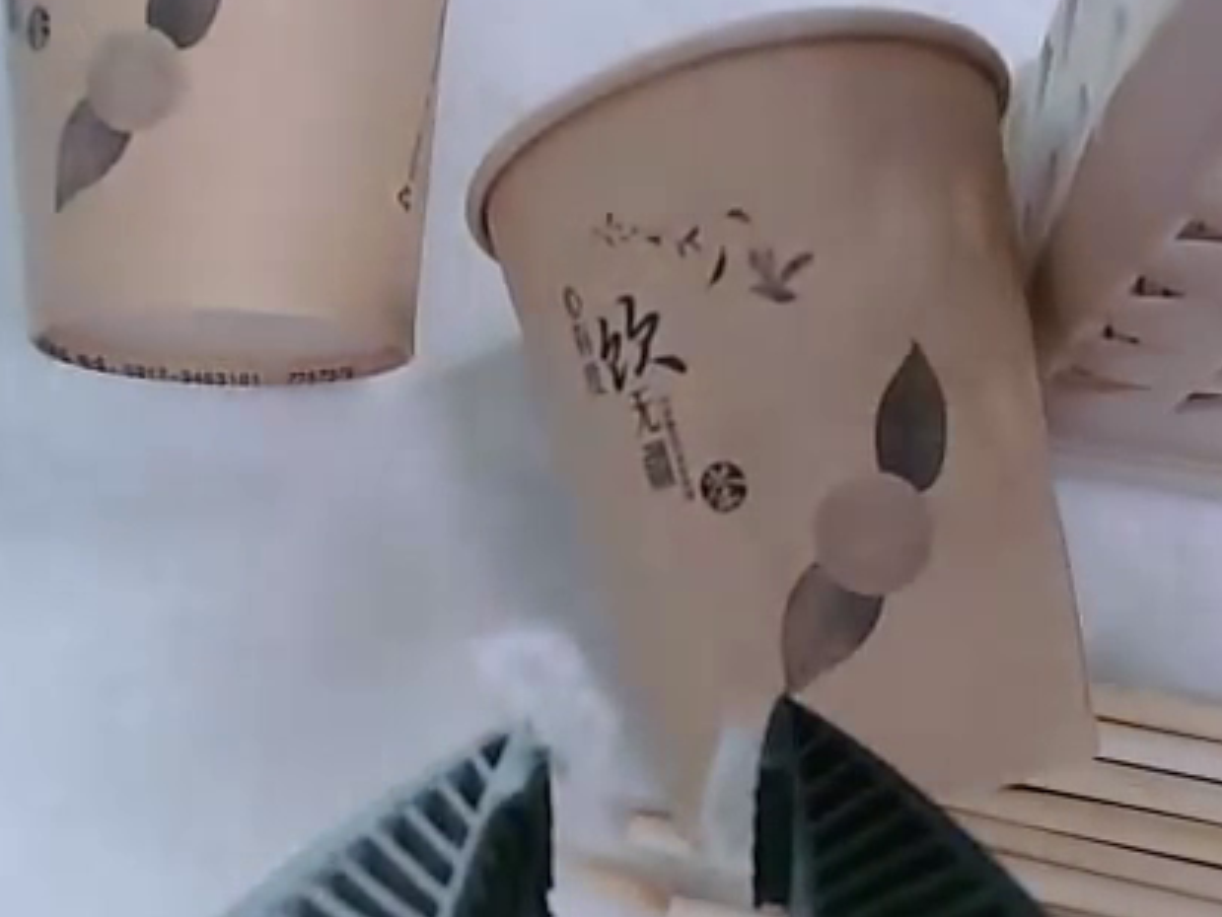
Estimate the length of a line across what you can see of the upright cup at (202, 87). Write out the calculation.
Actual size ≈ 5.3 cm
Edge pixels: (13, 87), (436, 87)
Size in the image = 436 − 13 = 423 px
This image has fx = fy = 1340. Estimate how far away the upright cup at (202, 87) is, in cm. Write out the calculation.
Depth = focal length × actual size ÷ size in the image = 1340 × 5.3 ÷ 423 = 16.8 cm
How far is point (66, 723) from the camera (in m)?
0.218
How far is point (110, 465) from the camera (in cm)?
22.3
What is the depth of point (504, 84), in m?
0.228
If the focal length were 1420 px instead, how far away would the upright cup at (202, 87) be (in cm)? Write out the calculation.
Depth = focal length × actual size ÷ size in the image = 1420 × 5.3 ÷ 423 = 17.8 cm
